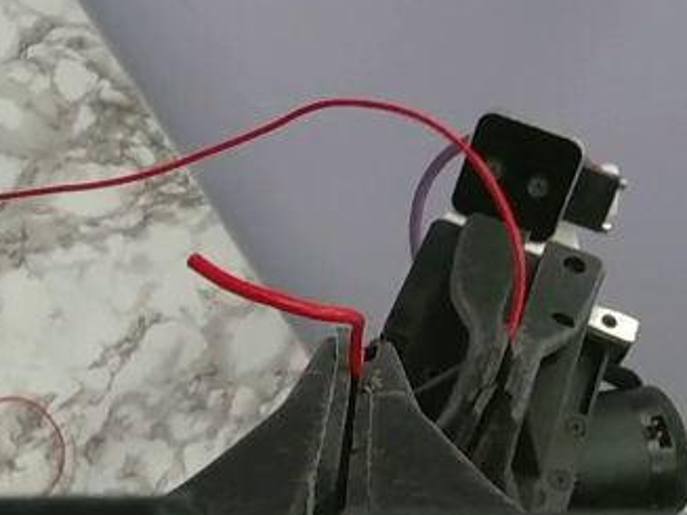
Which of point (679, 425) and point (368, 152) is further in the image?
point (368, 152)

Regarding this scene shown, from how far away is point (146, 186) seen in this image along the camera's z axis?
2.679 feet

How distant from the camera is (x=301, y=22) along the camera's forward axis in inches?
32.37

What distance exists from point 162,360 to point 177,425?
2.34 inches

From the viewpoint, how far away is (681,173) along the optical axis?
2.435ft

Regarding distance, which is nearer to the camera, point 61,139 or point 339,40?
point 61,139

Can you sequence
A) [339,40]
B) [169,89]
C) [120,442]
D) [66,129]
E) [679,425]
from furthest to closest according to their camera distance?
[169,89] > [339,40] > [66,129] > [120,442] > [679,425]

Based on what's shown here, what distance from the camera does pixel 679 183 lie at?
74.6 centimetres

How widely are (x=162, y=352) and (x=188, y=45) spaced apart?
33.5 cm

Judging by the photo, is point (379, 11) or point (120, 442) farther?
point (379, 11)

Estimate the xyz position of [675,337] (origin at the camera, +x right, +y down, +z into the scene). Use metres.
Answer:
(0.332, 0.080, 0.801)

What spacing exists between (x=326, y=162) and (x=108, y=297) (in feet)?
0.893

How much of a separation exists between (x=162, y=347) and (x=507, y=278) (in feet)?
1.781

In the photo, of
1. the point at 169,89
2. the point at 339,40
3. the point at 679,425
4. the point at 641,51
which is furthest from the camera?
the point at 169,89

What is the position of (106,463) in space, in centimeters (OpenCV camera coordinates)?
(-18.4, 16.0, 65.1)

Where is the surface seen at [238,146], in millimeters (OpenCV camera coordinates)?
(-113, -121, 900)

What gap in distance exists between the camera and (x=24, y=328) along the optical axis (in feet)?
2.105

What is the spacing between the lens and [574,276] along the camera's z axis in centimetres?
26.1

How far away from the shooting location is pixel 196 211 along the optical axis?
864mm

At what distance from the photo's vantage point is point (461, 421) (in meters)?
0.175

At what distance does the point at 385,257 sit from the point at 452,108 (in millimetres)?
181

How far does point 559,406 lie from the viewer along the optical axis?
0.244 metres

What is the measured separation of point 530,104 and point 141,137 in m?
0.387
